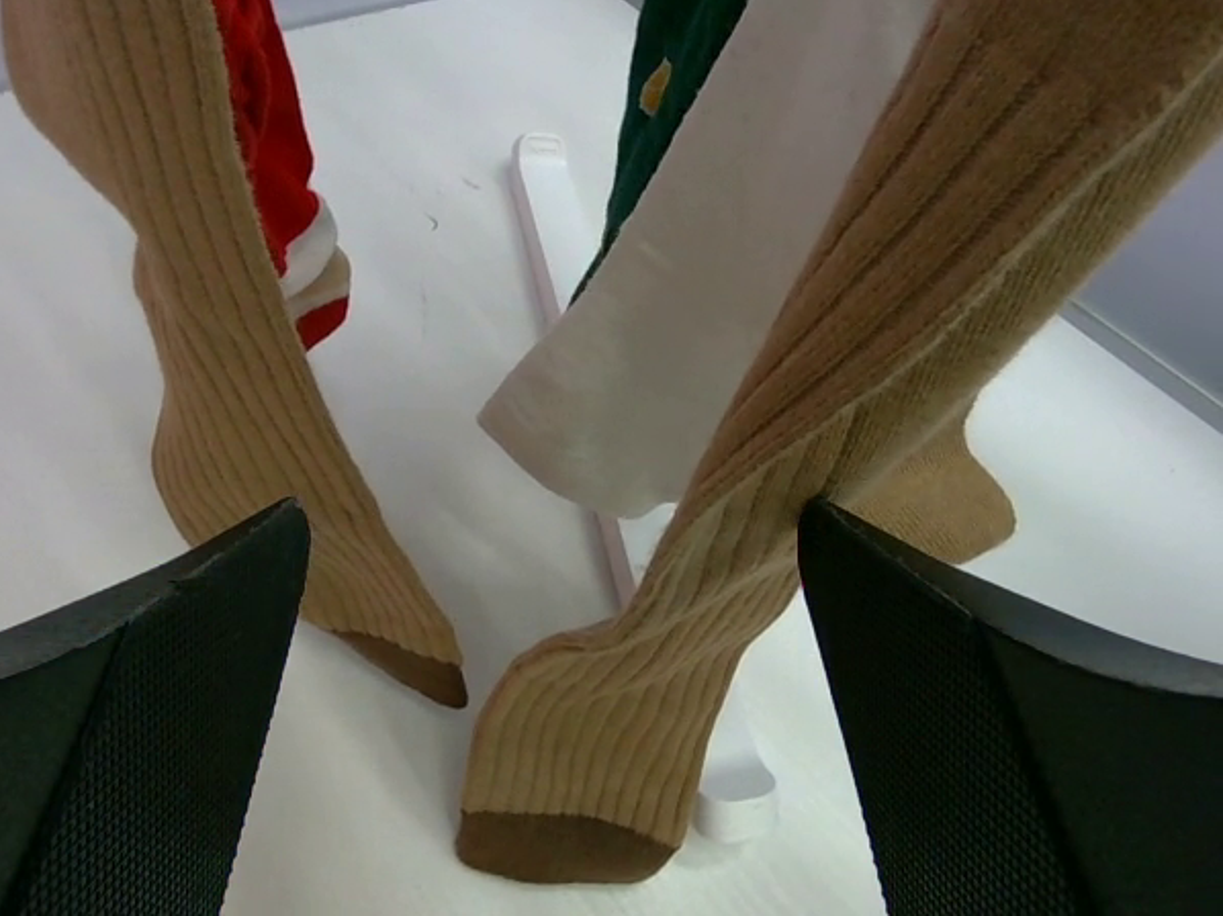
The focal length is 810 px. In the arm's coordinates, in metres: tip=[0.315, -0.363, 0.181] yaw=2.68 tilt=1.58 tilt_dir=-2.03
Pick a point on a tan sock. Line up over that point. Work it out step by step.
Tan sock: at (1056, 97)
Spot straight below the gripper: (490, 732)
Gap right in the picture: about 0.039 m
Gap up in the picture: about -0.001 m
Picture right, in the arm's axes = (cos(yaw), sin(yaw)) = (cos(2.68), sin(2.68)) = (-0.895, 0.445)
Picture up, in the arm's axes = (-sin(yaw), cos(yaw)) = (-0.445, -0.895)
Move = gap right * picture right + gap up * picture up = 0.039 * (-0.895, 0.445) + (-0.001) * (-0.445, -0.895) = (-0.034, 0.018) m
Goal = tip + move = (0.315, -0.363) + (-0.034, 0.018) = (0.281, -0.345) m
Distance to move = sqrt((-0.034)^2 + 0.018^2) = 0.038 m
Lined up before the move (within 0.02 m)? 0.038 >= 0.02, so no
